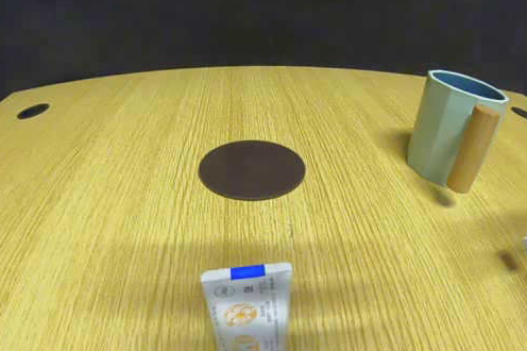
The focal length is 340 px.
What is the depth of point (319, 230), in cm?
24.4
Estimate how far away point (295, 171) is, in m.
0.300
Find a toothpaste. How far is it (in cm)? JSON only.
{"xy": [248, 288], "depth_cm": 12.6}
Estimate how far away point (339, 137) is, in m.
0.356
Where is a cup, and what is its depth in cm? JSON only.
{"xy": [456, 92], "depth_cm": 22.5}
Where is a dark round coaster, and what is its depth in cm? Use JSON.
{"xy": [248, 168], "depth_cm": 30.2}
